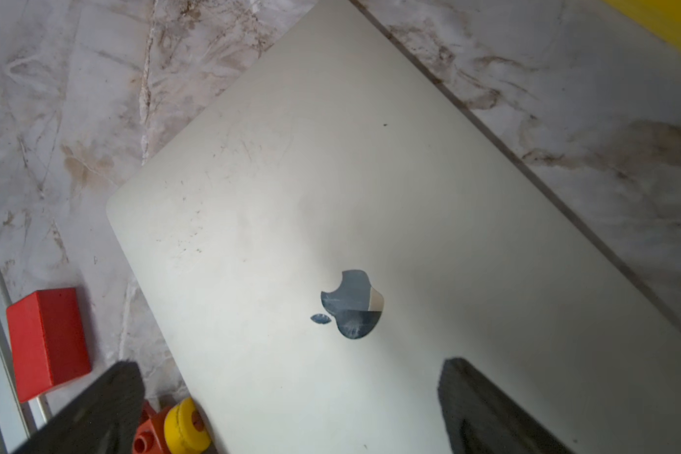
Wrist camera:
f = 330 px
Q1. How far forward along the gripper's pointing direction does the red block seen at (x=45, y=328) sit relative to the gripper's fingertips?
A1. The fingertips would draw even with the red block seen at (x=45, y=328) after a forward move of 0.089 m.

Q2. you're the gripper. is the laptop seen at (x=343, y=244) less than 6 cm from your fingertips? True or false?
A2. False

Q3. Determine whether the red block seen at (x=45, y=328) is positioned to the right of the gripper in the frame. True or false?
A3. False

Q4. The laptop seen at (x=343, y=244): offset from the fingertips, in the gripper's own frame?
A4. In the end effector's own frame, reaching the laptop seen at (x=343, y=244) takes a move of 0.028 m right, 0.025 m down and 0.095 m forward.

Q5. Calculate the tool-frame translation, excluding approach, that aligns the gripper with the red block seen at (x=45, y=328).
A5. The sideways and vertical offset from the gripper's axis to the red block seen at (x=45, y=328) is 0.161 m left and 0.083 m down.

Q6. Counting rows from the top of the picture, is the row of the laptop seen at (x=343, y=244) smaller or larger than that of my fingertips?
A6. The row number is smaller for the laptop seen at (x=343, y=244).

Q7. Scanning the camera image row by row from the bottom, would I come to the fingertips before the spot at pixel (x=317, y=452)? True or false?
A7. False.

